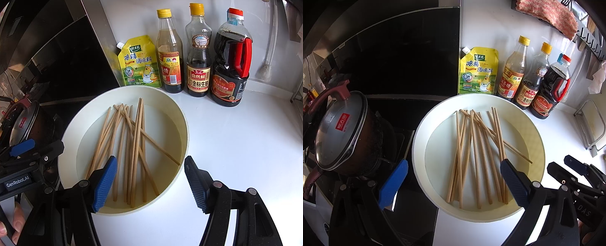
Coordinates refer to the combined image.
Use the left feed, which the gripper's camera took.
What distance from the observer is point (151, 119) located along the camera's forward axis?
0.998 feet

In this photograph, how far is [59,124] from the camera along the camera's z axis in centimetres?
35.0

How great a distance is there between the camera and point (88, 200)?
0.059m

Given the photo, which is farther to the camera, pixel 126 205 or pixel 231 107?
pixel 231 107

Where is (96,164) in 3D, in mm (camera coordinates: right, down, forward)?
(-124, 92, 257)

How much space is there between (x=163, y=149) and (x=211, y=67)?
0.242 meters

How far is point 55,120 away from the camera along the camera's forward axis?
1.185 ft

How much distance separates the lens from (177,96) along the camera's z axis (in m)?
0.370

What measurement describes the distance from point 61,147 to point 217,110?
0.352 metres

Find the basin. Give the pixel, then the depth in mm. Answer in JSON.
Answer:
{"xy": [71, 133], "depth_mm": 285}

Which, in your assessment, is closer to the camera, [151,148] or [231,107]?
[151,148]

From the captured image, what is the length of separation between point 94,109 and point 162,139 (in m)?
0.205

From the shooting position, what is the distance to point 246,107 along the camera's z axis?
29.6cm

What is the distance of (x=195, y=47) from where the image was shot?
23.9 centimetres

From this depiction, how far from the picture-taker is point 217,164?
9.11 inches

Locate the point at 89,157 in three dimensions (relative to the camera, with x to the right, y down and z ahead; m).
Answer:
(-0.153, 0.082, 0.278)

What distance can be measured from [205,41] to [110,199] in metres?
0.381

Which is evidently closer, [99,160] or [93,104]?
[99,160]
